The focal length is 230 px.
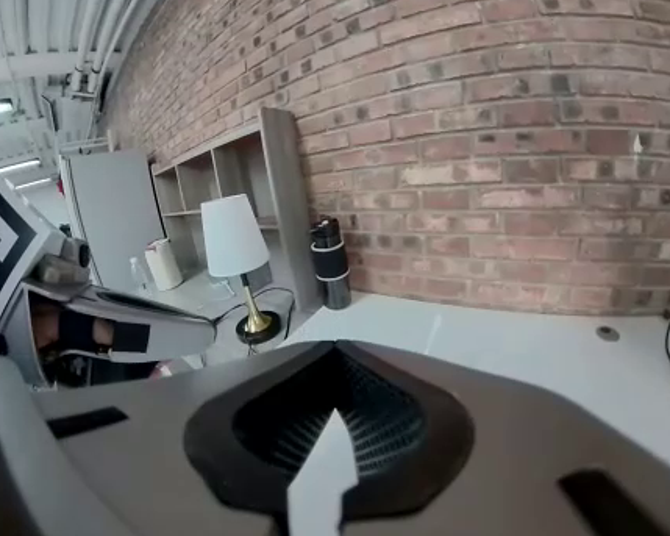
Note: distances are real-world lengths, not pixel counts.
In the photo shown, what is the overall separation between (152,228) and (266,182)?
1.082 m

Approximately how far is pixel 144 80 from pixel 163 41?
389mm

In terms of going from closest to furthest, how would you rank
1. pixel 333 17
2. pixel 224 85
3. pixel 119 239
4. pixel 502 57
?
pixel 502 57, pixel 333 17, pixel 224 85, pixel 119 239

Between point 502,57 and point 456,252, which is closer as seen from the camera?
point 502,57

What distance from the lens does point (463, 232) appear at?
1.663ft

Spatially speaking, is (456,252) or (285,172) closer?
(456,252)

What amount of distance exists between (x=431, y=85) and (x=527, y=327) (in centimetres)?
58.7

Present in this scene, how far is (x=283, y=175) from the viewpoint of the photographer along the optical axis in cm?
60.4

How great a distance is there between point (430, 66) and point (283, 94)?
0.433 meters

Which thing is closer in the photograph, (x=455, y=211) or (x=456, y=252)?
(x=455, y=211)

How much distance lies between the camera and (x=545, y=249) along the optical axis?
0.419 metres

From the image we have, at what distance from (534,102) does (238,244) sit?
698 mm

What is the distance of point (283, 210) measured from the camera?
0.622 meters

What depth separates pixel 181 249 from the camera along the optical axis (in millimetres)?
1131

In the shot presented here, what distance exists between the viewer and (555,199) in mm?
369

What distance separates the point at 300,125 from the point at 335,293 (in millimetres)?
491

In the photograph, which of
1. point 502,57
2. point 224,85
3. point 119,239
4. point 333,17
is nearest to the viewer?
point 502,57

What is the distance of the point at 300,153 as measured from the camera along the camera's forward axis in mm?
649

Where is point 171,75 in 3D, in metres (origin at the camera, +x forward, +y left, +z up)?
(0.845, 0.879, 0.970)

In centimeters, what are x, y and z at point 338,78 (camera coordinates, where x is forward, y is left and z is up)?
(48.9, -0.8, 48.0)

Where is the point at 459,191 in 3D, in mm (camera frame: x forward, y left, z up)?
(472, -280, 164)

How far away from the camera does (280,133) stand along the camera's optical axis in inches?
22.53

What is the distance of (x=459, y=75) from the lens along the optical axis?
0.358 meters
